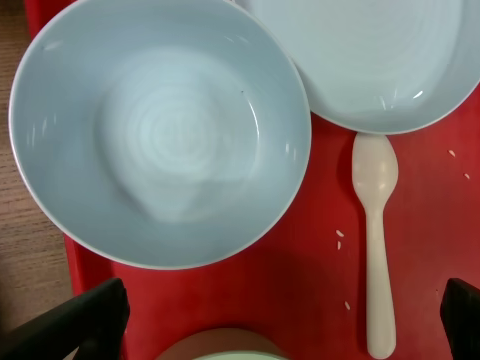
distance from fingertips to the pale blue bowl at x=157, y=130 (m) = 0.12
